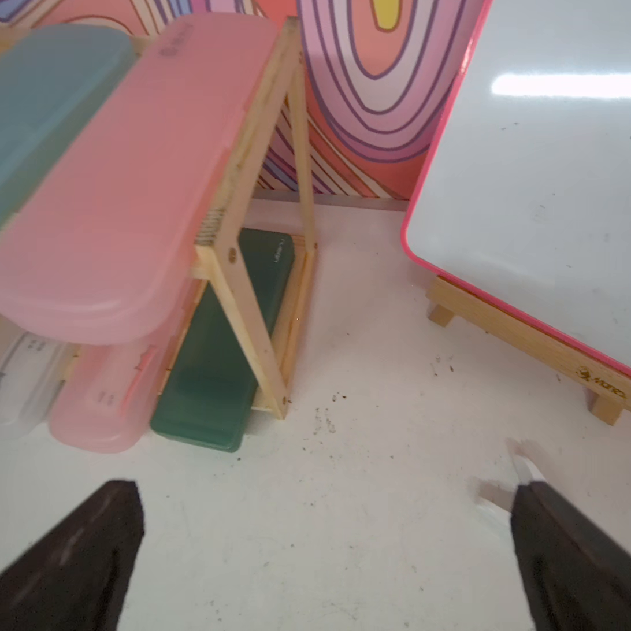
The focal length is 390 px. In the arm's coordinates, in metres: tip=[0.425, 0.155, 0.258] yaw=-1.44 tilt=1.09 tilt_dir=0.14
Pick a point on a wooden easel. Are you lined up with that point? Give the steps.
Wooden easel: at (546, 346)
Spot straight below the gripper: (339, 559)
Error right in the image ≈ 0.170 m
Error up in the image ≈ 0.133 m
Image right, in the arm's axes = (cos(yaw), sin(yaw)) = (cos(-1.44), sin(-1.44)) = (0.130, -0.991)
Image up, in the arm's axes = (-sin(yaw), cos(yaw)) = (0.991, 0.130)
Move = error right × image right + error up × image up = 0.170 × (0.130, -0.991) + 0.133 × (0.991, 0.130) = (0.154, -0.151) m
Goal = tip + move = (0.425, 0.155) + (0.154, -0.151) = (0.579, 0.004) m
Distance to move = √(0.154² + (-0.151)²) = 0.216 m
Lined up (within 0.02 m)? 0.216 ≥ 0.02, so no
